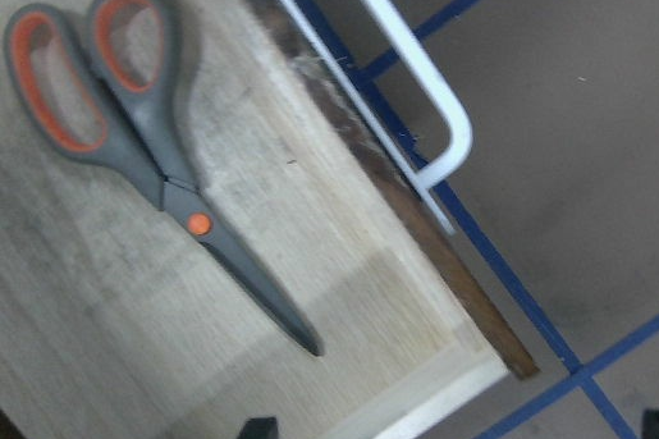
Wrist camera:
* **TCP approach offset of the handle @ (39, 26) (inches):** 4.4
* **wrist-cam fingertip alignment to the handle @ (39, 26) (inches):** left by 7.0 and up by 5.0
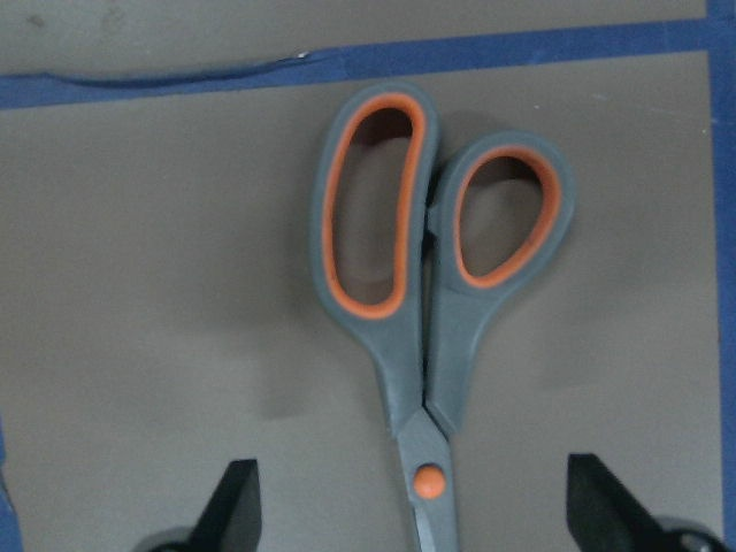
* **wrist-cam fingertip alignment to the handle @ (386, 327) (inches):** left by 0.3 and up by 1.7
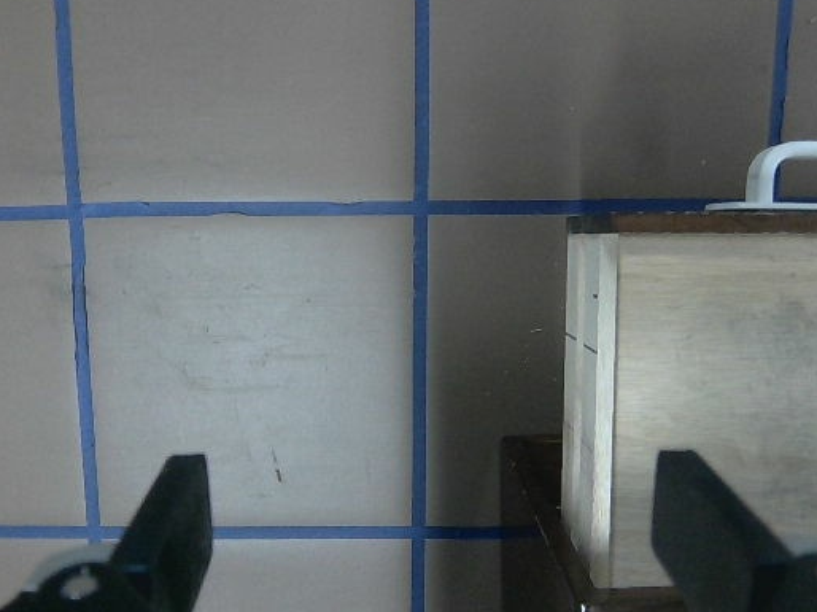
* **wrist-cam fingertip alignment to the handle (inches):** right by 6.6 and up by 1.9
